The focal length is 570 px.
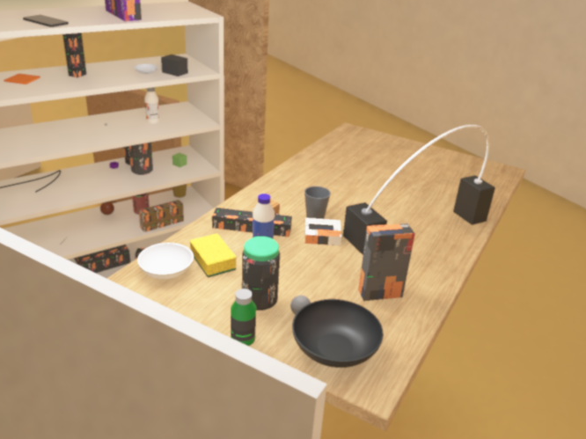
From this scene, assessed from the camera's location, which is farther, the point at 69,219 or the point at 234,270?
the point at 69,219

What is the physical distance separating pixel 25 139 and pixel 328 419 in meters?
1.397

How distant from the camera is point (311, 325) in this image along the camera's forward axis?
1116mm

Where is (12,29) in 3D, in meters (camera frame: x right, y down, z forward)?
(-0.828, -0.561, 1.667)

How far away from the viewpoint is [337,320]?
1134 millimetres

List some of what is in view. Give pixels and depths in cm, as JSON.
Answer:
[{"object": "bowl", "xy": [337, 332], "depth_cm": 111.8}, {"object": "bottle", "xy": [243, 318], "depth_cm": 103.9}, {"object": "cup", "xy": [316, 201], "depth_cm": 144.6}, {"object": "ball", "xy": [298, 303], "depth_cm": 113.7}]

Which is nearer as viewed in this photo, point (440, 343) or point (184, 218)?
point (440, 343)

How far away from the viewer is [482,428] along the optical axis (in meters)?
1.792

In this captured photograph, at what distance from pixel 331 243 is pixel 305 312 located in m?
0.311

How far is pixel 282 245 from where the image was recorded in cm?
138.0

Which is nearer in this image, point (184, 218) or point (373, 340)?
point (373, 340)

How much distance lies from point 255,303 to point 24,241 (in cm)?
54.7

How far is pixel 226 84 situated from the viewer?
2836 millimetres

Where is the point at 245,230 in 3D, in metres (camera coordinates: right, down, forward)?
(-0.118, 0.027, 1.419)

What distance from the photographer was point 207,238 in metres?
1.319

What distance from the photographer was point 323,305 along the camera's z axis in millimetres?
1134

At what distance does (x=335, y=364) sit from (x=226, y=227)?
1.782 ft

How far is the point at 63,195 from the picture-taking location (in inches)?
80.97
